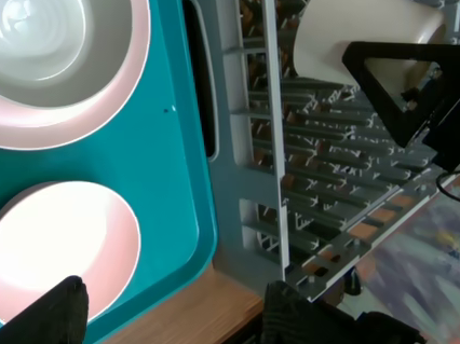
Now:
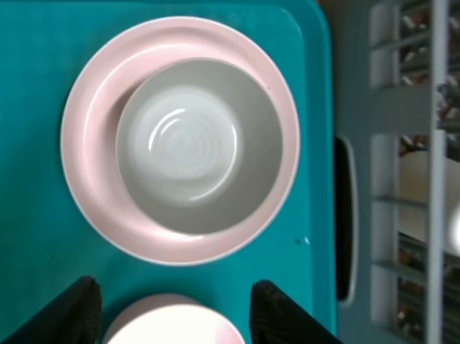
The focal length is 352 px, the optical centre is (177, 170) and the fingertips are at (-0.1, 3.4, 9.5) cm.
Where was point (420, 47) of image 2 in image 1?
out of view
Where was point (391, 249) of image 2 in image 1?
[243, 97]
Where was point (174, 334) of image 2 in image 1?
[61, 216]
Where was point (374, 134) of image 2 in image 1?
out of view
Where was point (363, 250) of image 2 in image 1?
[221, 105]
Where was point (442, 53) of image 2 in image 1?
out of view
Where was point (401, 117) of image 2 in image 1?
out of view
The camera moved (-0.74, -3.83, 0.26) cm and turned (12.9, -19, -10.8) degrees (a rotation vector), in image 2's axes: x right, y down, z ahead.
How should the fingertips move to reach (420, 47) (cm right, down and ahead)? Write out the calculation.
Match in image 1: out of view, so can't triangulate
Depth ≈ 23.2 cm
Right of the camera ≈ 16.3 cm
Down from the camera ≈ -8.2 cm
Offset = (right, down, depth) - fingertips = (16.3, -8.2, 23.2) - (-0.1, 3.4, 9.5) = (16.4, -11.6, 13.7) cm
Between the fingers? no
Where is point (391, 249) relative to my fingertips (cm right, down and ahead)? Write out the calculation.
Match in image 1: (243, 97)
Lens distortion: small
With the camera's turn undone = (243, 97) rotated by (-12.9, 19, 10.8) degrees = (381, 200)
Parallax in y = 200 - 249 = -49 px
Pixels from centre = 200 - 170 = 30 px
Depth = (focal length × move down - pixels from centre × move ahead) / parallax = (352 × (-3.83) - 30 × 0.26) / (-49) = (-1348.16 - 7.8) / (-49) = -1355.96 / (-49) = 27.7 cm
Right of the camera ≈ 17.0 cm
Down from the camera ≈ 6.3 cm
Offset = (right, down, depth) - fingertips = (17.0, 6.3, 27.7) - (-0.1, 3.4, 9.5) = (17.1, 2.9, 18.2) cm
Between the fingers? no
